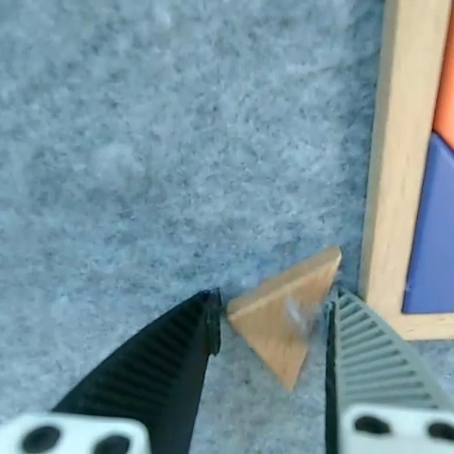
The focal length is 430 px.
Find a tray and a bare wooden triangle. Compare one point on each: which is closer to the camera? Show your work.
Tray: at (403, 142), depth ≈ 9.2 cm
Bare wooden triangle: at (280, 317), depth ≈ 11.9 cm
Comparison: 9.2 < 11.9
Closer to the camera: tray
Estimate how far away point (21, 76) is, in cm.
9.1
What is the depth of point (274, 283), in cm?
11.6
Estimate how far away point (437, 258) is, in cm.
10.5
